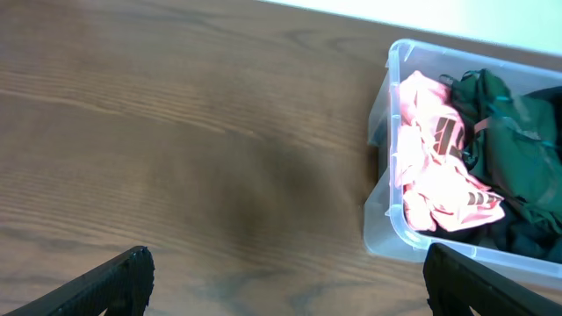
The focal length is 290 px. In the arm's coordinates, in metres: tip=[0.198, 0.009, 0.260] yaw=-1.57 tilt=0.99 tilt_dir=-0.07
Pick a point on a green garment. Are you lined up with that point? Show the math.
Green garment: at (512, 161)
Where the gripper would land if lowered vertically: (252, 304)
Error right in the picture ≈ 0.244 m
Error up in the picture ≈ 0.123 m
Picture right, in the arm's axes = (cos(yaw), sin(yaw)) = (cos(-1.57), sin(-1.57)) = (0.001, -1.000)
Picture up, in the arm's axes = (-sin(yaw), cos(yaw)) = (1.000, 0.001)
Move = error right × picture right + error up × picture up = 0.244 × (0.001, -1.000) + 0.123 × (1.000, 0.001) = (0.123, -0.244) m
Target = tip + move = (0.198, 0.009) + (0.123, -0.244) = (0.321, -0.235) m
Length of the move = √(0.123² + (-0.244)²) = 0.273 m
Lined up (within 0.02 m)? 0.273 ≥ 0.02, so no
